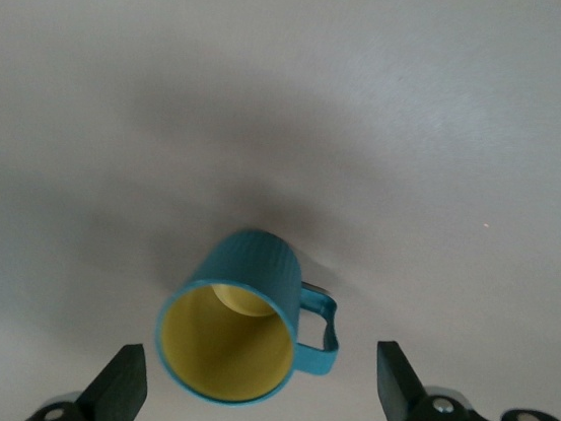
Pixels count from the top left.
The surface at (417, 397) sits 0.112 meters from the camera.
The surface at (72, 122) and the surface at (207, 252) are 0.141 meters apart.
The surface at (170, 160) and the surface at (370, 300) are 0.186 meters apart.
